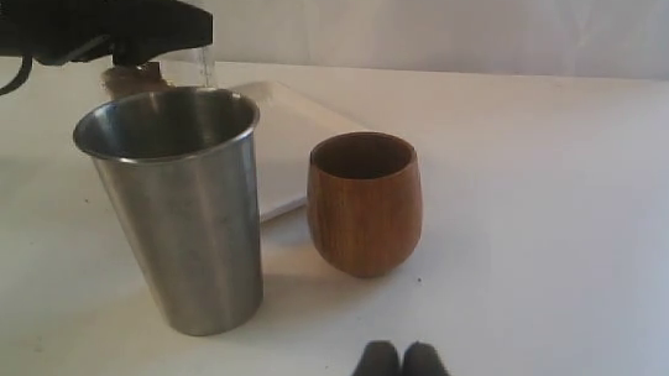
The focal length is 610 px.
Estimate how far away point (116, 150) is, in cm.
31.8
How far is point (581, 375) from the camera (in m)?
0.33
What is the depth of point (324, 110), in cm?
59.9
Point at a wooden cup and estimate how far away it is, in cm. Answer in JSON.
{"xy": [365, 191], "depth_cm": 34.4}
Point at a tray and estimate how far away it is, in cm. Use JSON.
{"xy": [293, 123], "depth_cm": 59.9}
